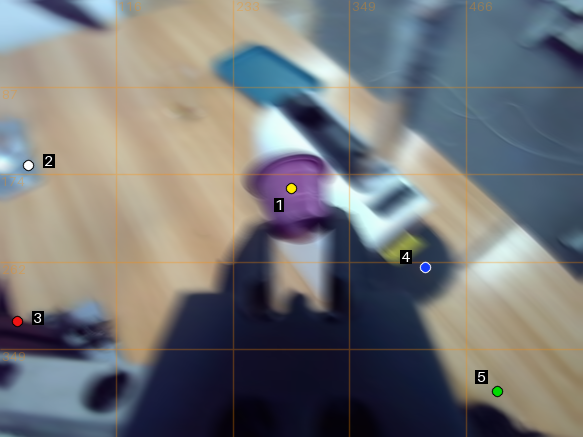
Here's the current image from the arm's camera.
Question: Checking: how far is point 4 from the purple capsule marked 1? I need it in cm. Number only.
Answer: 22.8

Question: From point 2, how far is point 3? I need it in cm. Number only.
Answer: 35.7

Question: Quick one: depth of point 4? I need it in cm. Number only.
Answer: 28.1

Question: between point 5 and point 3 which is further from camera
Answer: point 5

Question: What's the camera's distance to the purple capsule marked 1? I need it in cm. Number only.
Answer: 10.5

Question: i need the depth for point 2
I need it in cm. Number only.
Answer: 47.3

